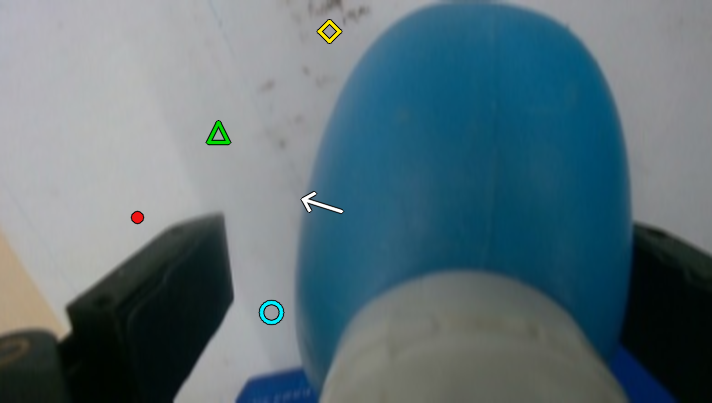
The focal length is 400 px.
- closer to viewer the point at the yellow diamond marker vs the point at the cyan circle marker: The point at the yellow diamond marker.
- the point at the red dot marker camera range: 0.253 meters.
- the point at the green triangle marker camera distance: 0.228 meters.
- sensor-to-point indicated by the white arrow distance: 0.232 meters.
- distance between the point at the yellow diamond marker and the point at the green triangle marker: 0.084 meters.
